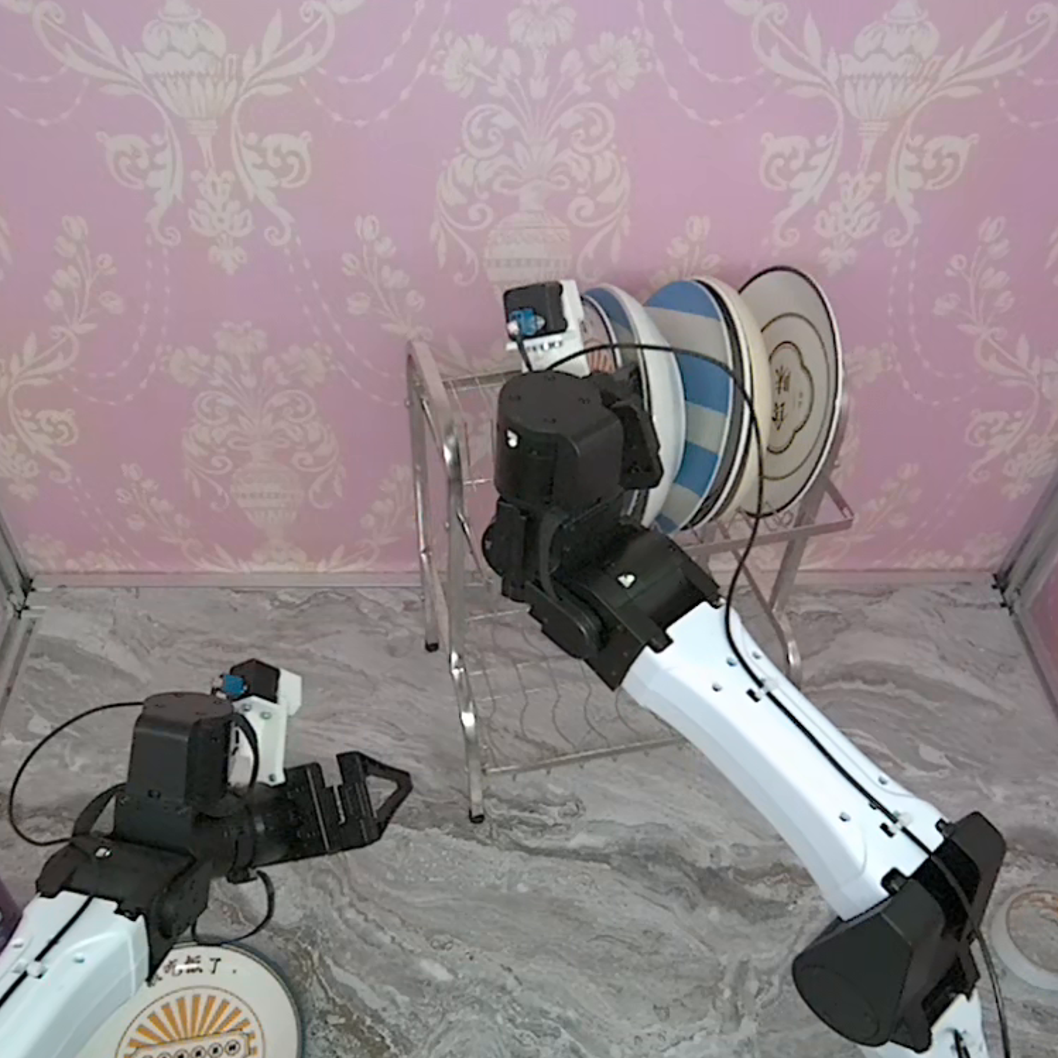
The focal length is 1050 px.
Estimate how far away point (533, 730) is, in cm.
110.2
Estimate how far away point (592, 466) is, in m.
0.56
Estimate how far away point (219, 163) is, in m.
0.90
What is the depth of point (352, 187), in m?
0.91
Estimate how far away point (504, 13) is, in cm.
81.3
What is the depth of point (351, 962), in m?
0.94
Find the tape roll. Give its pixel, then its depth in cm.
(1047, 937), 95.2 cm
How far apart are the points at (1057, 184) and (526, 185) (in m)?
0.46
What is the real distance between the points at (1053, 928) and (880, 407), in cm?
53.2
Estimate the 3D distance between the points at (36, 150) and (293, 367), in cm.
28.7
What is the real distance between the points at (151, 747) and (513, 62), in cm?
61.3
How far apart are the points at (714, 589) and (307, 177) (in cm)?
56.8
